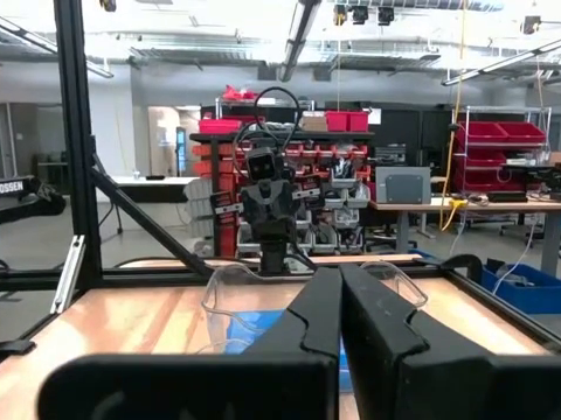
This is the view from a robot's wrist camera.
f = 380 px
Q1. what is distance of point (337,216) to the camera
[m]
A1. Roughly 2.361 metres from the viewpoint.

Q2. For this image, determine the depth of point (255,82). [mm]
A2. Maybe 4830 millimetres.

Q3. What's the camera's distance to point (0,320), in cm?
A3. I'd say 259.3 centimetres.

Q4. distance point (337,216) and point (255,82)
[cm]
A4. Roughly 304.5 centimetres.

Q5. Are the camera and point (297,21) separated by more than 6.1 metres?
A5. no

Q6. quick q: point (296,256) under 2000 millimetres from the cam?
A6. yes

